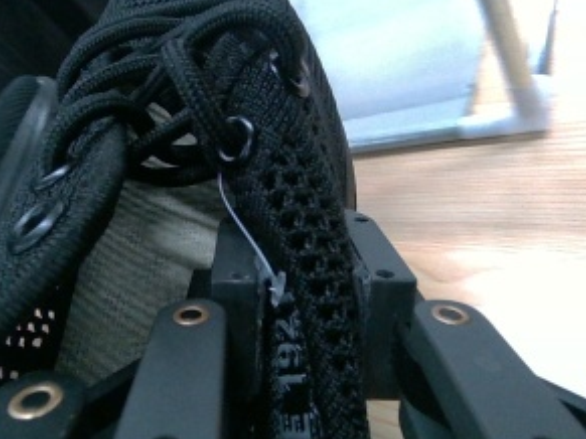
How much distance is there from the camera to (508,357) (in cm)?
6.7

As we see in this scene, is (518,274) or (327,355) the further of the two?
(518,274)

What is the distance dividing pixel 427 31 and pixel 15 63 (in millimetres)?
1405

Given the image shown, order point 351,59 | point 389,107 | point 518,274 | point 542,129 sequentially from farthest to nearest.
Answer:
point 351,59, point 389,107, point 542,129, point 518,274

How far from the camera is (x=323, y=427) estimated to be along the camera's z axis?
0.077m

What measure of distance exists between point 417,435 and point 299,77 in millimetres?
68

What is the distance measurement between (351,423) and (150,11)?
0.315 feet

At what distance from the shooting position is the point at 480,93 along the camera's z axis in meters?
0.232

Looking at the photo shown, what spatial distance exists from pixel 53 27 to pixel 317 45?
144.6 centimetres

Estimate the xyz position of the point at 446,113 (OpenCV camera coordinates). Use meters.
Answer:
(0.078, -0.054, 0.232)

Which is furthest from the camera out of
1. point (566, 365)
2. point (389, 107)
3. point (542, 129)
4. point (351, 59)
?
point (351, 59)

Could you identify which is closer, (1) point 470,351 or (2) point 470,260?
(1) point 470,351

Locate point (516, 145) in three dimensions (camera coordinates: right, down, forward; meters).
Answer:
(0.100, -0.033, 0.206)

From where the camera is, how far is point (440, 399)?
65 millimetres

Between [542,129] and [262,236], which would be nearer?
[262,236]

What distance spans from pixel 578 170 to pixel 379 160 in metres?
0.092

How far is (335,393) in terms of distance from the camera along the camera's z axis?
0.077 m

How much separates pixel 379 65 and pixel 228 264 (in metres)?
0.247

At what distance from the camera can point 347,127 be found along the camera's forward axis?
0.271m

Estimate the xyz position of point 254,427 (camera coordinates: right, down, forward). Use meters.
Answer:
(-0.007, 0.038, 0.079)

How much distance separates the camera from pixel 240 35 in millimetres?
89

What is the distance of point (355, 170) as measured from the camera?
0.252 metres

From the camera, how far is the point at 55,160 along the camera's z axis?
83mm
